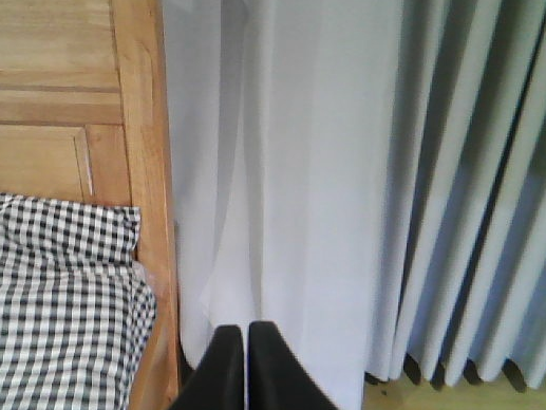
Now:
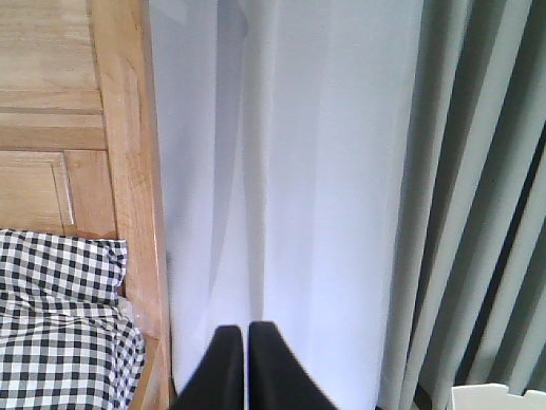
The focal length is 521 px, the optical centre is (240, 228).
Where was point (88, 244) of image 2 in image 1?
[105, 211]
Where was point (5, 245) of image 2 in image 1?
[32, 210]
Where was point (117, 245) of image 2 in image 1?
[131, 212]
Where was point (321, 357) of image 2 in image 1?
[315, 321]
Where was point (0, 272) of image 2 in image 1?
[28, 233]
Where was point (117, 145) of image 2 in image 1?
[133, 120]
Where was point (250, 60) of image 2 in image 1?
[251, 46]
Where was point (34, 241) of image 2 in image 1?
[57, 207]
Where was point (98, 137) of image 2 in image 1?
[116, 113]
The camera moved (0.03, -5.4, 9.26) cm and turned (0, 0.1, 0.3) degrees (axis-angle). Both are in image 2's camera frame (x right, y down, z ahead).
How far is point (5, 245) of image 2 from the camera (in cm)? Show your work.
In image 1: (32, 210)
Lens distortion: small
With the camera's turn undone = (32, 210) rotated by (0, -0.1, -0.3) degrees = (31, 211)
Shift in y = 211 - 245 = -34 px
Pixels from centre = 211 - 228 = -17 px
Depth = (focal length · move down - pixels from centre · move ahead) / shift = (521 · (-5.4) - (-17) · 9.26) / (-34) = (-2813.4 - (-157.42)) / (-34) = -2655.98 / (-34) = 78.1 cm
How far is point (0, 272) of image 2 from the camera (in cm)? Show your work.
In image 1: (28, 233)
Lens distortion: small
With the camera's turn undone = (28, 233) rotated by (0, -0.1, -0.3) degrees = (27, 234)
Shift in y = 234 - 272 = -38 px
Pixels from centre = 234 - 228 = 6 px
Depth = (focal length · move down - pixels from centre · move ahead) / shift = (521 · (-5.4) - 6 · 9.26) / (-38) = (-2813.4 - 55.56) / (-38) = -2868.96 / (-38) = 75.5 cm
